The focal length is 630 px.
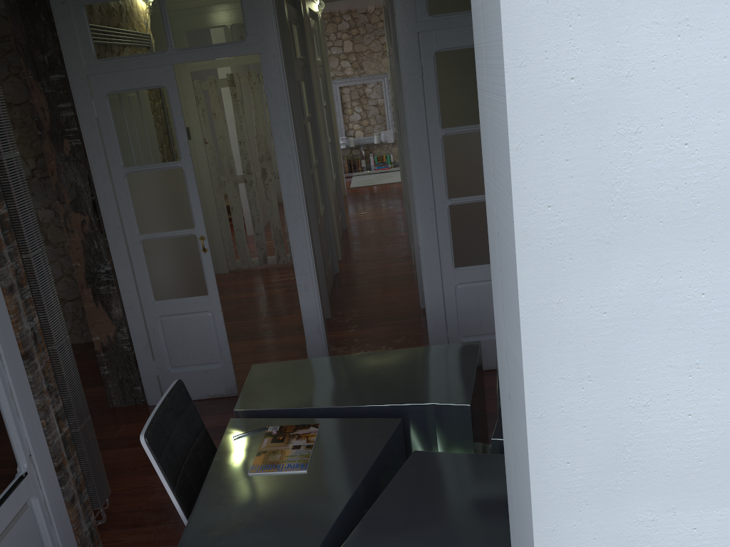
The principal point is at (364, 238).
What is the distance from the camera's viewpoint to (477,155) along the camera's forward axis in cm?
381

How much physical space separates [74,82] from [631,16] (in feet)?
11.7

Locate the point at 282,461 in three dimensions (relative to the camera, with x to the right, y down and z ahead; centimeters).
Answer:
(-31, 84, 236)

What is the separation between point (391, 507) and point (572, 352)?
1.28m

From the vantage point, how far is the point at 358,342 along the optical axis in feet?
15.9

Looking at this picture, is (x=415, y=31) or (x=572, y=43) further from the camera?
(x=415, y=31)

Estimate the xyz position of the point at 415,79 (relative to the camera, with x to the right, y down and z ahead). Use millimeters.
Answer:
(296, -924, 3669)

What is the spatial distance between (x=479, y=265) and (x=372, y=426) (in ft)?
5.68

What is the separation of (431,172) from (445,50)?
71 centimetres

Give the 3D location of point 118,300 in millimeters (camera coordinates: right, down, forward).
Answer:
(-1605, 409, 4113)

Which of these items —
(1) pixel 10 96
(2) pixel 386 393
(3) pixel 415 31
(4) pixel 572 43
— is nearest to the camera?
(4) pixel 572 43

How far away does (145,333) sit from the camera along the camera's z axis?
13.6ft

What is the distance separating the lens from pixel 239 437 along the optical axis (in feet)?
8.40

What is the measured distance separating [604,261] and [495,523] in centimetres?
128

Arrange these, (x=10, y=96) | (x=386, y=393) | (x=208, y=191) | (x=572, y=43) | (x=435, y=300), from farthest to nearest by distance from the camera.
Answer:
(x=208, y=191)
(x=10, y=96)
(x=435, y=300)
(x=386, y=393)
(x=572, y=43)

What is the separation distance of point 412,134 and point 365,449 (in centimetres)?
200

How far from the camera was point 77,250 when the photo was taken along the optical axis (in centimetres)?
402

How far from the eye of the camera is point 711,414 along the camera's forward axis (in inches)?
40.5

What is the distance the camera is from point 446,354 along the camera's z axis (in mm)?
3041

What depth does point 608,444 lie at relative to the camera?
105 centimetres

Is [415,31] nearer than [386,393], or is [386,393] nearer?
[386,393]

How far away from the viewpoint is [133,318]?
4.11 m
